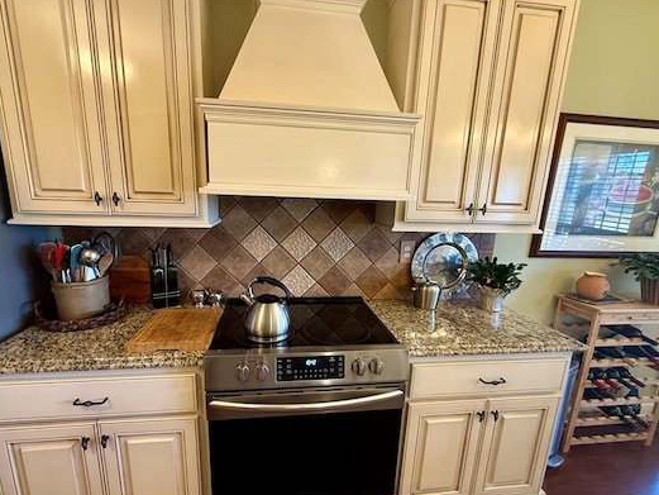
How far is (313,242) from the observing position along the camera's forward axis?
6.04 ft

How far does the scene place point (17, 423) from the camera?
1.08 m

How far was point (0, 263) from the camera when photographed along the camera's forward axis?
1228mm

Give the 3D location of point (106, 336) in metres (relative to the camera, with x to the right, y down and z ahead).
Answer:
(-0.94, 0.38, 1.28)

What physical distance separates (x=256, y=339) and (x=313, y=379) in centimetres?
28

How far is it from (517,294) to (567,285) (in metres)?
0.37

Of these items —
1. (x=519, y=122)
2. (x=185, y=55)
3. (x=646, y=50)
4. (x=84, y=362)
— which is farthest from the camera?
(x=646, y=50)

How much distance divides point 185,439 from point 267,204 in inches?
46.5

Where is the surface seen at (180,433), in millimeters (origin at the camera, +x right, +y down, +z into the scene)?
(-600, 747, 1201)

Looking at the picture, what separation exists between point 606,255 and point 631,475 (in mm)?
1356

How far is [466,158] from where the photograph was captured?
161cm

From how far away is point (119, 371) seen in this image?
1124 millimetres

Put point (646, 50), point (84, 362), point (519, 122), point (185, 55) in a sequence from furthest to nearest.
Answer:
1. point (646, 50)
2. point (519, 122)
3. point (185, 55)
4. point (84, 362)

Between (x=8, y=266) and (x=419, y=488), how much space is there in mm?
2069

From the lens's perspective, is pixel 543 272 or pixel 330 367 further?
pixel 543 272

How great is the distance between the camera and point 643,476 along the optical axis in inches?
75.5

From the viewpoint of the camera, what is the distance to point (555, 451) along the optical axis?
204 cm

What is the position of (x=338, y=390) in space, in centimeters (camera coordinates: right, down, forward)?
(3, 57, 124)

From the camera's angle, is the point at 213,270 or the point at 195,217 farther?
the point at 213,270

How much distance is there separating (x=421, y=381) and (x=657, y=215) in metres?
2.11

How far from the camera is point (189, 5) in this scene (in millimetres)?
1305

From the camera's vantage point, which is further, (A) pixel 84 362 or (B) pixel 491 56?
(B) pixel 491 56

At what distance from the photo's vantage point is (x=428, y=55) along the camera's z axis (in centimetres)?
151
